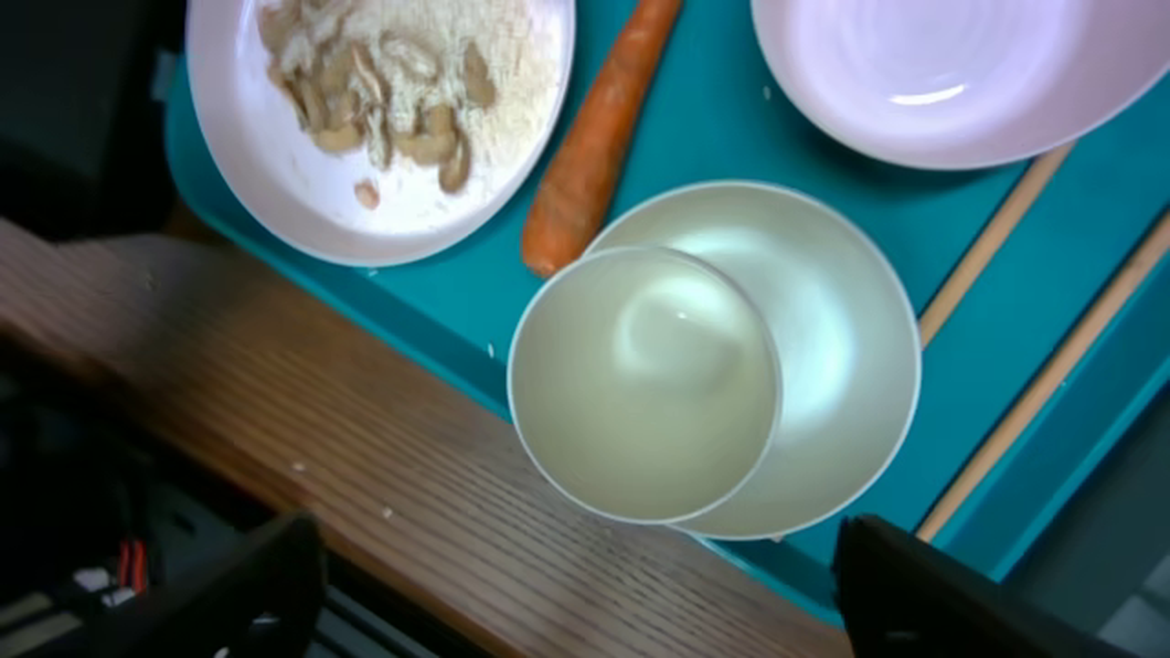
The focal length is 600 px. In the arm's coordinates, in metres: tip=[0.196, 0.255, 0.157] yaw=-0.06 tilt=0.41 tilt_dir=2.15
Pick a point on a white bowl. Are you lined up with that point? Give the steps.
White bowl: pixel (644, 371)
Going straight down, the gripper lands at: (655, 409)
Gap right in the image: about -0.005 m
Gap up in the image: about 0.011 m
Image right, in the arm's axes = (cos(yaw), sin(yaw)) = (cos(-0.06), sin(-0.06)) = (0.998, -0.060)
Image up, in the arm's axes = (-sin(yaw), cos(yaw)) = (0.060, 0.998)
Move = gap right * image right + gap up * image up = -0.005 * (0.998, -0.060) + 0.011 * (0.060, 0.998) = (-0.004, 0.011) m
New position = tip + move = (0.196, 0.255) + (-0.004, 0.011) = (0.192, 0.266) m
Length of the move = sqrt((-0.004)^2 + 0.011^2) = 0.012 m
Lined up (within 0.02 m)? 0.012 < 0.02, so yes
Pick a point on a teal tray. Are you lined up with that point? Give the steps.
Teal tray: pixel (721, 128)
Going straight down, the gripper lands at: (655, 409)
Gap right in the image: about 0.015 m
Gap up in the image: about 0.098 m
Image right, in the arm's axes = (cos(yaw), sin(yaw)) = (cos(-0.06), sin(-0.06)) = (0.998, -0.060)
Image up, in the arm's axes = (-sin(yaw), cos(yaw)) = (0.060, 0.998)
Move = gap right * image right + gap up * image up = 0.015 * (0.998, -0.060) + 0.098 * (0.060, 0.998) = (0.021, 0.097) m
New position = tip + move = (0.196, 0.255) + (0.021, 0.097) = (0.217, 0.352) m
Length of the move = sqrt(0.021^2 + 0.097^2) = 0.099 m
Lined up (within 0.02 m)? 0.099 >= 0.02, so no
